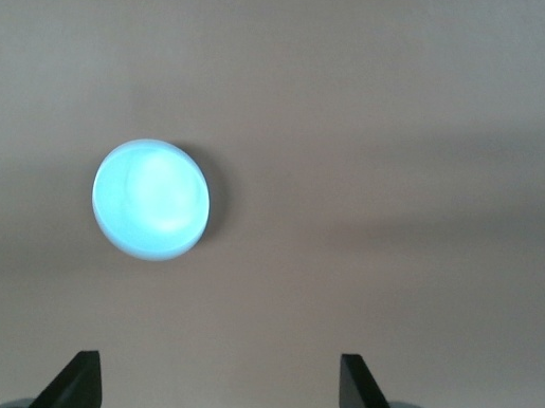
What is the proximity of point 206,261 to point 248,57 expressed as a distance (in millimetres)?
227

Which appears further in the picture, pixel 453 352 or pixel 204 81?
pixel 453 352

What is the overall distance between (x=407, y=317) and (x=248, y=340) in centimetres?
19.3

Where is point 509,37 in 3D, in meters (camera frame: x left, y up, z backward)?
(-0.224, 0.157, -0.400)

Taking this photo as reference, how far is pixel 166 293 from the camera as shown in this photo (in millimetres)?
484

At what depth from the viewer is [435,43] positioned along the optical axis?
402mm

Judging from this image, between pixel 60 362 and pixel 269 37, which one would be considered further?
pixel 60 362

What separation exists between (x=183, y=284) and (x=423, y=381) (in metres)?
0.322

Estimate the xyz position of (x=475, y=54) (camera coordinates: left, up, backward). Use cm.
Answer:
(-19.4, 14.4, -40.4)

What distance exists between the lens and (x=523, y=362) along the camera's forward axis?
1.645 ft

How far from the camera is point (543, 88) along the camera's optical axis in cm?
41.2

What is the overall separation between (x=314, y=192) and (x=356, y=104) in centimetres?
10.0

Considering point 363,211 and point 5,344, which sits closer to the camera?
point 363,211

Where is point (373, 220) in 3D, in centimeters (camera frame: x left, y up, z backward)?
(-10.9, -1.8, -45.3)

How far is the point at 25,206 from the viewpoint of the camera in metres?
0.456

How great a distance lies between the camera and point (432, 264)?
1.533 ft

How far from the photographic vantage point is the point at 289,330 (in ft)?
1.625

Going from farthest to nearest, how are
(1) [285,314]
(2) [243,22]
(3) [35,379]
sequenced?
(3) [35,379] > (1) [285,314] > (2) [243,22]

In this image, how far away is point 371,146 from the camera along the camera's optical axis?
0.430 m

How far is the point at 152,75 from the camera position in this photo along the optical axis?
16.25 inches

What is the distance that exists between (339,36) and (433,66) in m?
0.096

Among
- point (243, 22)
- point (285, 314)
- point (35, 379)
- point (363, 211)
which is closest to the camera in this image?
point (243, 22)

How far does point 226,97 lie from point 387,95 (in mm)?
161
